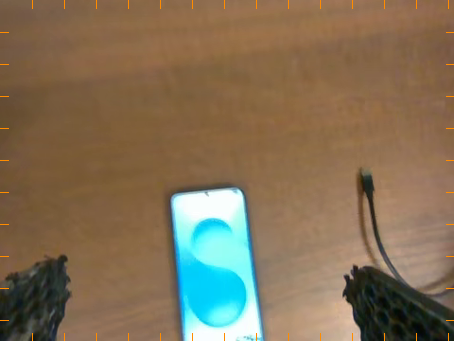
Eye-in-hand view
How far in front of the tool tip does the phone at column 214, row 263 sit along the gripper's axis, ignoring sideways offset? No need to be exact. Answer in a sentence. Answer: The fingertips would come level with the phone at column 214, row 263 after a forward move of 161mm.
